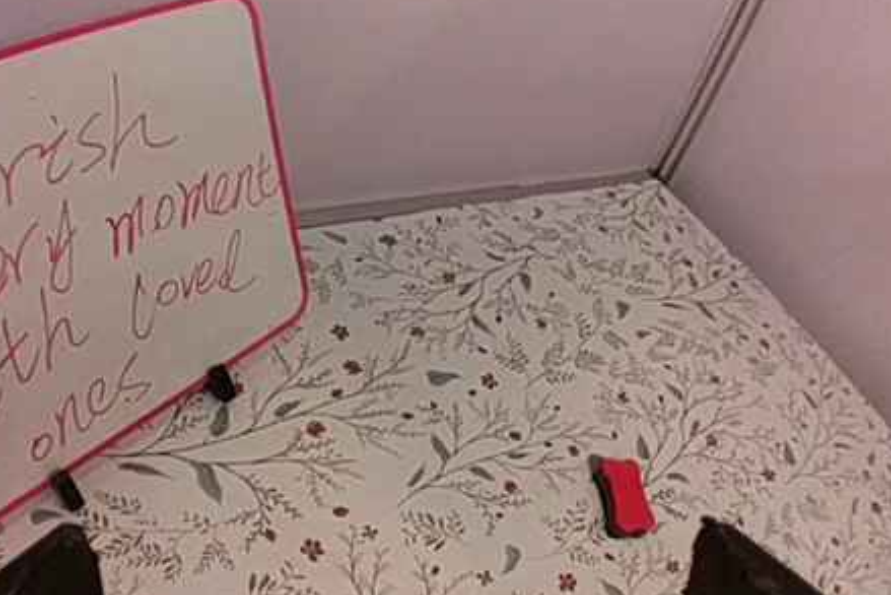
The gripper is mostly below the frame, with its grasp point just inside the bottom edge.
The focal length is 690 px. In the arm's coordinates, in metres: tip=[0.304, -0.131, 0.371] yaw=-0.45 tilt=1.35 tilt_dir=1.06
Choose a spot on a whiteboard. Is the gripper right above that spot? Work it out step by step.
Whiteboard: pixel (43, 230)
Where the gripper would land: below the image
Offset right in the image ≈ -0.169 m
Offset up in the image ≈ 0.260 m
Image right, in the arm's axes = (cos(yaw), sin(yaw)) = (cos(-0.45), sin(-0.45)) = (0.900, -0.435)
Image up, in the arm's axes = (-sin(yaw), cos(yaw)) = (0.435, 0.900)
Move = offset right × image right + offset up × image up = -0.169 × (0.900, -0.435) + 0.260 × (0.435, 0.900) = (-0.039, 0.308) m
Goal = tip + move = (0.304, -0.131) + (-0.039, 0.308) = (0.265, 0.177) m
Distance to move = √((-0.039)² + 0.308²) = 0.310 m
Lined up (within 0.02 m)? 0.310 ≥ 0.02, so no
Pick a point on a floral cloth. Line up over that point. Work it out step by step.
Floral cloth: pixel (364, 539)
Where the gripper would land: below the image
Offset right in the image ≈ 0.078 m
Offset up in the image ≈ 0.180 m
Image right, in the arm's axes = (cos(yaw), sin(yaw)) = (cos(-0.45), sin(-0.45)) = (0.900, -0.435)
Image up, in the arm's axes = (-sin(yaw), cos(yaw)) = (0.435, 0.900)
Move = offset right × image right + offset up × image up = 0.078 × (0.900, -0.435) + 0.180 × (0.435, 0.900) = (0.148, 0.128) m
Goal = tip + move = (0.304, -0.131) + (0.148, 0.128) = (0.452, -0.003) m
Distance to move = √(0.148² + 0.128²) = 0.196 m
Lined up to begin with (within 0.02 m)? 0.196 ≥ 0.02, so no
